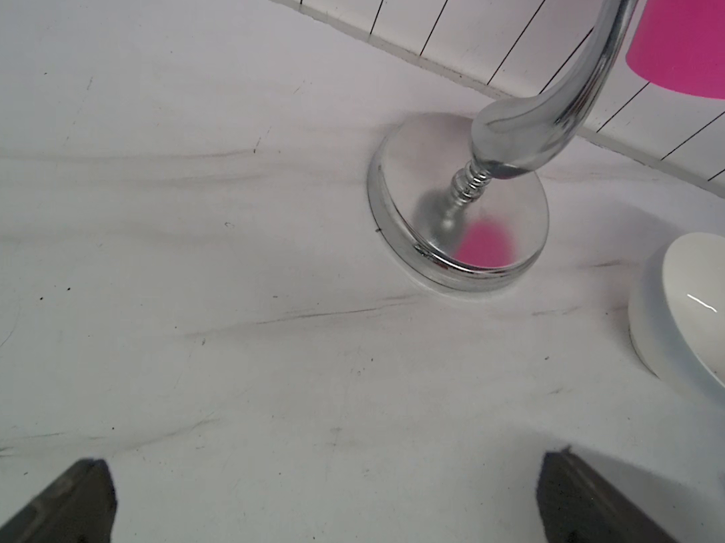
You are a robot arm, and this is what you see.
- sideways move to the small white bowl located at 724,332: 32.7 centimetres to the right
- camera depth of the small white bowl located at 724,332: 34.9 centimetres
